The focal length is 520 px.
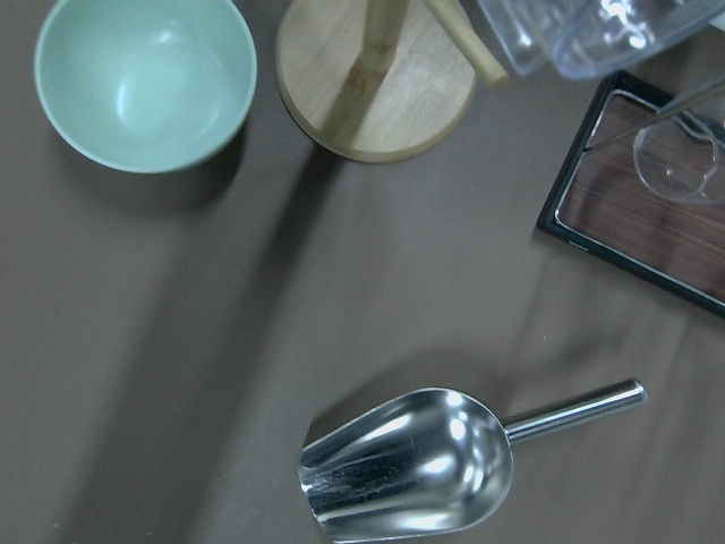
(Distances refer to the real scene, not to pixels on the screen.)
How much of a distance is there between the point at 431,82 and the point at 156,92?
196 millimetres

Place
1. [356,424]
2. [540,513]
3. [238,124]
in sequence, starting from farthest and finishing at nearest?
[540,513] → [356,424] → [238,124]

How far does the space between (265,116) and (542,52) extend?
0.237 m

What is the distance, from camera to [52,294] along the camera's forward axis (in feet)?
1.210

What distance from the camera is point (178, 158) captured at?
35.2cm

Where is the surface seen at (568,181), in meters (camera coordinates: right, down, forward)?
(0.152, -0.066, 0.390)

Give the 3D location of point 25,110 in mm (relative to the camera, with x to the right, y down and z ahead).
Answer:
(-242, -114, 373)

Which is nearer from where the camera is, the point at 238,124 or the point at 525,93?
the point at 238,124

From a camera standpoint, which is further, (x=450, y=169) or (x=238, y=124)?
(x=450, y=169)

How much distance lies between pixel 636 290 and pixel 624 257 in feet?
0.094

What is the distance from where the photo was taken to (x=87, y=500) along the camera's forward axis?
36.5cm

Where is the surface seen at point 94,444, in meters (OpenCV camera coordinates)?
(-0.189, 0.122, 0.367)

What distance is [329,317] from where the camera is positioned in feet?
1.253

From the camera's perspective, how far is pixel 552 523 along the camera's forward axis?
1.271 feet

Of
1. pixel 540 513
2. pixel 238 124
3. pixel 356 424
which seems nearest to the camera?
pixel 238 124

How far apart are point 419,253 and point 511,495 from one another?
191 millimetres

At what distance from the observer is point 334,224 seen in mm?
385

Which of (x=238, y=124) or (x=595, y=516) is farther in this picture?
(x=595, y=516)

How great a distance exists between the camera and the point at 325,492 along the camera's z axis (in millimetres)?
370

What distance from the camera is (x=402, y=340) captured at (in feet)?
1.264

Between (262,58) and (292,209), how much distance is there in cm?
11.3

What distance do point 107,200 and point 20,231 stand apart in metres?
0.063

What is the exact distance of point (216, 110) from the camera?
14.41 inches
